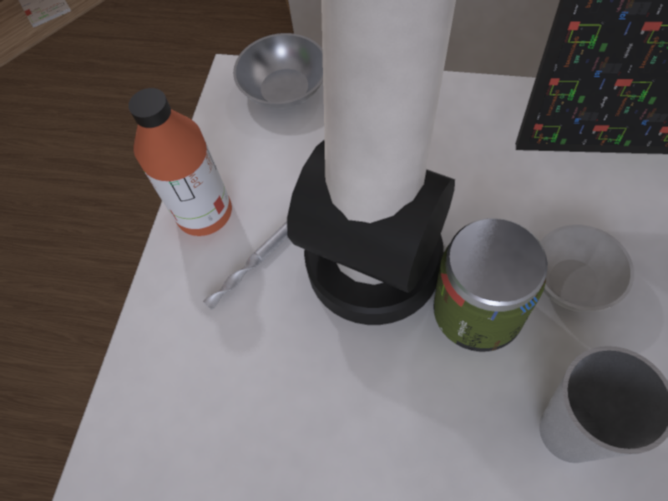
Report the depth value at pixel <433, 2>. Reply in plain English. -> It's roughly 297 millimeters from the lens.
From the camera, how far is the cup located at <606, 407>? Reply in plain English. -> 452 millimeters or so.
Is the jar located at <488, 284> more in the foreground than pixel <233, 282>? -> yes
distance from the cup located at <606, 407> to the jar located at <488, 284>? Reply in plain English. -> Best guess: 139 millimeters.
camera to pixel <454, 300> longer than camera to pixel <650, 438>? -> yes
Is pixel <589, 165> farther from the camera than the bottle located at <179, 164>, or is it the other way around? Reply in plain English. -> pixel <589, 165>
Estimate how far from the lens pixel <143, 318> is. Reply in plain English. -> 552 millimeters from the camera.
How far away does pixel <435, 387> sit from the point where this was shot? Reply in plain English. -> About 501 millimeters from the camera.
